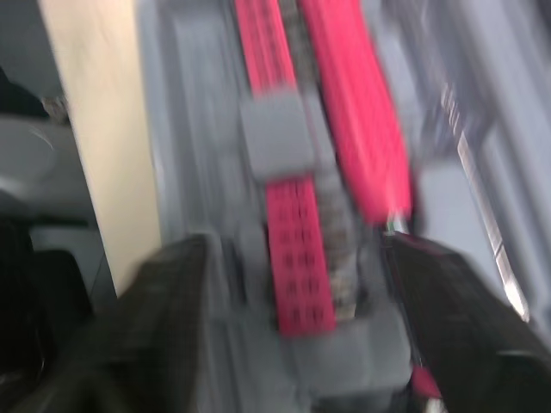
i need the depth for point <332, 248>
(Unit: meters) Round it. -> 0.11
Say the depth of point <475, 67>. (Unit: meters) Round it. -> 0.11
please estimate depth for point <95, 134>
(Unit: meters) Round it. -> 0.14
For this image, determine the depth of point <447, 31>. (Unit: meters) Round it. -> 0.12
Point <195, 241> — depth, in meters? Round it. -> 0.10
